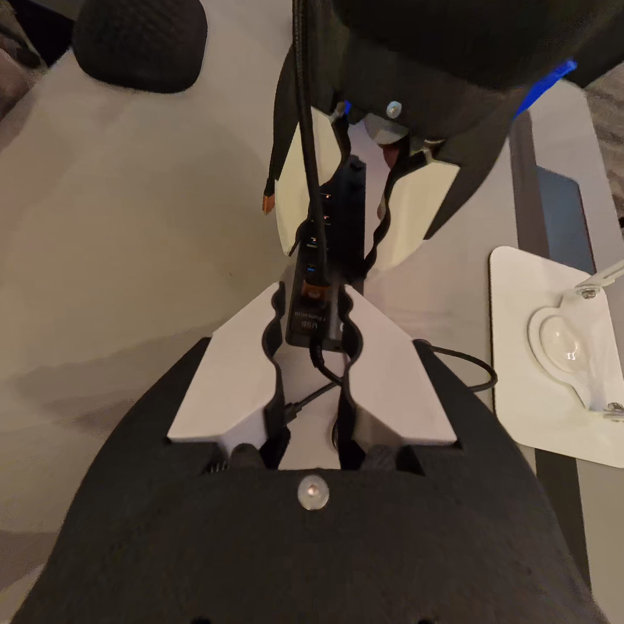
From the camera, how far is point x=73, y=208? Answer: 238 millimetres
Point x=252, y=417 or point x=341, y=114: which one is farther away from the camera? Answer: point x=341, y=114
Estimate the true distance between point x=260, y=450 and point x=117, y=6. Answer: 507 millimetres
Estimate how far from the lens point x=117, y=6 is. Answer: 302 millimetres
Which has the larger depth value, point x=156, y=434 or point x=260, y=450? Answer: point x=260, y=450
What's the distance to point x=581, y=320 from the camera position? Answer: 310 millimetres
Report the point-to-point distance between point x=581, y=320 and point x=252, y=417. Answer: 413 millimetres
